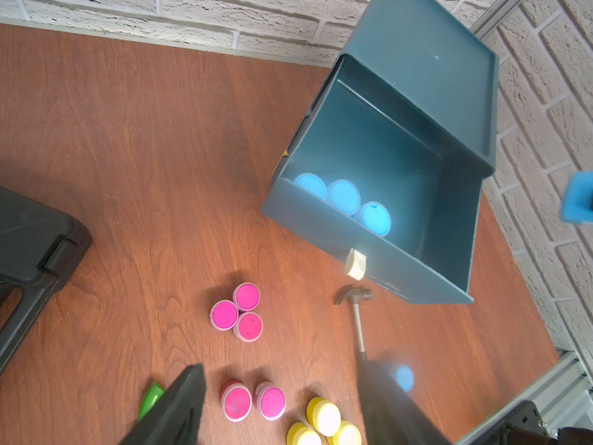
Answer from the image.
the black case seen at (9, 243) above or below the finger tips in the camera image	above
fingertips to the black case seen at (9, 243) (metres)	0.29
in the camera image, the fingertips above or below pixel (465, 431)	above
